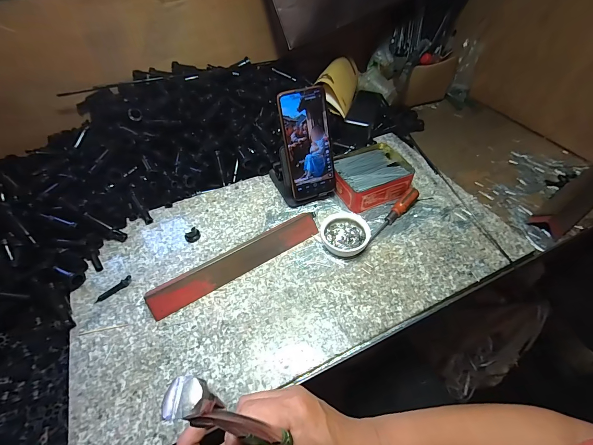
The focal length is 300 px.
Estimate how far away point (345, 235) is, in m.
0.446
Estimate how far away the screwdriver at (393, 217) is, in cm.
48.3
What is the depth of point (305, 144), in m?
0.475
